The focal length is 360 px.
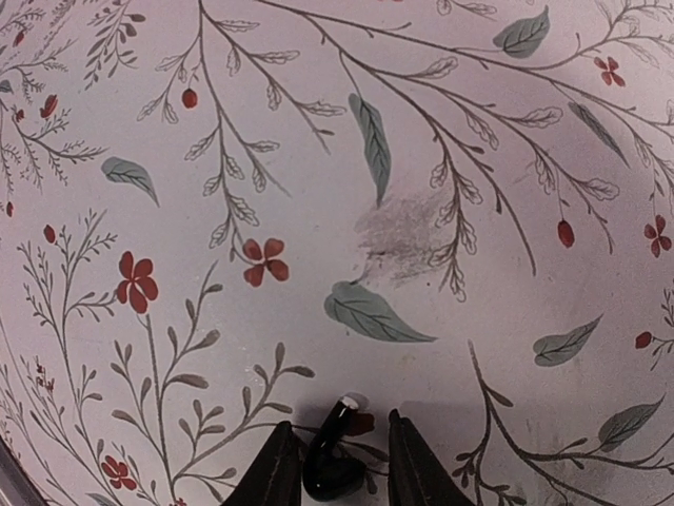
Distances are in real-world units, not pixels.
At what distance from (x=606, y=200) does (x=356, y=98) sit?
87mm

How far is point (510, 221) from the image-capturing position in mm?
96

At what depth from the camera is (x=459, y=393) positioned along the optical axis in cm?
9.4

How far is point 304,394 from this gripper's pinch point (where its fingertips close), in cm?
1.6

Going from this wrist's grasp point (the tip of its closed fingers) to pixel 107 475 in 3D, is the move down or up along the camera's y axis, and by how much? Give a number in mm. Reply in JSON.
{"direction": "down", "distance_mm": 36}

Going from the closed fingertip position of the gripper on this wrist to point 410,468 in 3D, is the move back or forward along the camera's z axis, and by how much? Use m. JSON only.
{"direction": "back", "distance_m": 0.026}

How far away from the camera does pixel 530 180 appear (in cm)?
9.6

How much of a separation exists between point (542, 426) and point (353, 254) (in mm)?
81

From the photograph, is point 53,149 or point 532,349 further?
point 53,149

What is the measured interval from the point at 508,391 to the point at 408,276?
0.152ft

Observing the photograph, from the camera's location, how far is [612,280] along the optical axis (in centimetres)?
9.1

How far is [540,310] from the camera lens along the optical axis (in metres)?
0.09

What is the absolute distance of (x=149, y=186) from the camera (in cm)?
10.7

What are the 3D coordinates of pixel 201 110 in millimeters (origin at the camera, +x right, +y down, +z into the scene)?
(-45, -46, 107)

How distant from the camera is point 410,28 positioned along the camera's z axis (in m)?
0.10

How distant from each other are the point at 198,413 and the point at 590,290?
12.8 centimetres

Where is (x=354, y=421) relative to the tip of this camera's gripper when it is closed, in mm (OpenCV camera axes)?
(3, -3, 3)

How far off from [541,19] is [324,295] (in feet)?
0.41

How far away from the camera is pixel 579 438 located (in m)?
0.09

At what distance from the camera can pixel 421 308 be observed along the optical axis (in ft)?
0.32

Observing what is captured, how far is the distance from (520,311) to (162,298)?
108mm

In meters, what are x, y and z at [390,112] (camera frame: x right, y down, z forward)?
(0.015, -0.041, 0.101)

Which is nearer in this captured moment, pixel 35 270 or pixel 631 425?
pixel 631 425

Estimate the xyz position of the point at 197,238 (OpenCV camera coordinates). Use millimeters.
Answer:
(-43, -4, 104)
